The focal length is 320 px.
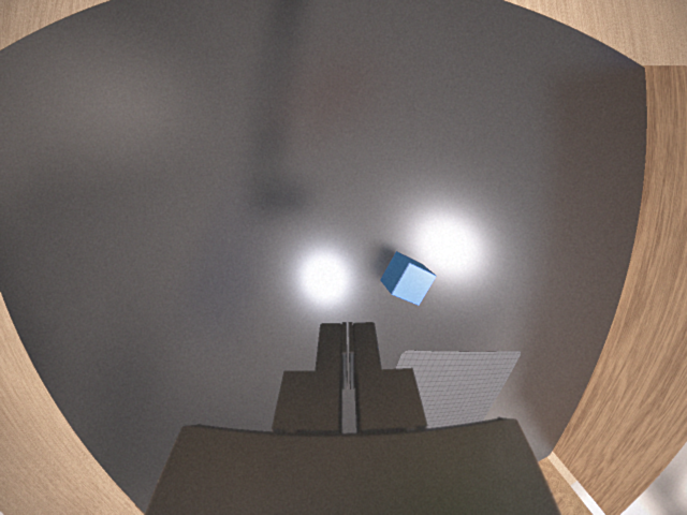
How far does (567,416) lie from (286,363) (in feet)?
2.416

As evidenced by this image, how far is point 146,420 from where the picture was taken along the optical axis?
34.8cm

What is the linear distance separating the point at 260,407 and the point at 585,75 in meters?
0.637

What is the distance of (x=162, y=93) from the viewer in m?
0.236

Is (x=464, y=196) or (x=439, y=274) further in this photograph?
(x=439, y=274)

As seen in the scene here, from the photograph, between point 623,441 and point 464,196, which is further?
point 623,441

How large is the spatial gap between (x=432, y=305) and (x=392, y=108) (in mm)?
227

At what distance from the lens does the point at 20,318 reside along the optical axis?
26.1 cm

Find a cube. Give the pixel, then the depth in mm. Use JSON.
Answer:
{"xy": [407, 278], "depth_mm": 312}

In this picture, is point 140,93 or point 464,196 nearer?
point 140,93

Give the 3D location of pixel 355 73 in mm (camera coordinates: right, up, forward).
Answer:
(12, 172, 268)

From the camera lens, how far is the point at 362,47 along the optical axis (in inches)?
10.25

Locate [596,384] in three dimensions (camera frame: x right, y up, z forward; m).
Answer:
(0.616, -0.310, 0.576)

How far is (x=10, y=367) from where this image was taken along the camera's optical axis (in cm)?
100.4

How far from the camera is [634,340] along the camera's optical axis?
18.62 inches

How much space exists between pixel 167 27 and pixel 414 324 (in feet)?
1.371

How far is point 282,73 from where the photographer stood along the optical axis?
255mm

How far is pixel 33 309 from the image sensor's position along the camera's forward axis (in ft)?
0.864
